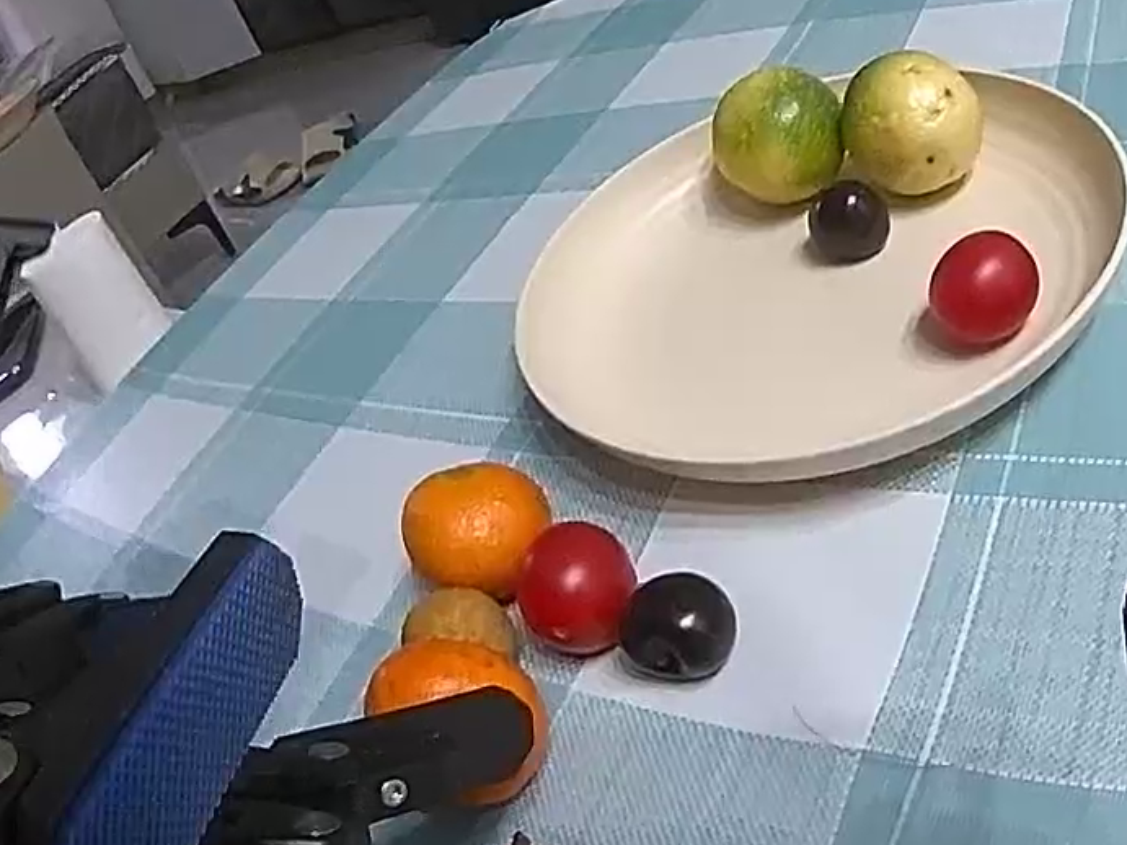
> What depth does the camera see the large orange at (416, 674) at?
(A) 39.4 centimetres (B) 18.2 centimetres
(B) 18.2 centimetres
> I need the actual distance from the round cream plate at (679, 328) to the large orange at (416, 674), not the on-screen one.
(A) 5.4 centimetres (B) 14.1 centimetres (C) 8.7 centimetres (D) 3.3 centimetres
(B) 14.1 centimetres
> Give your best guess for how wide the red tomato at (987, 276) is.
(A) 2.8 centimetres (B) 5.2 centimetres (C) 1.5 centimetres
(A) 2.8 centimetres
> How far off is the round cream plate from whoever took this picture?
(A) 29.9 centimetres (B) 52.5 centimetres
(A) 29.9 centimetres
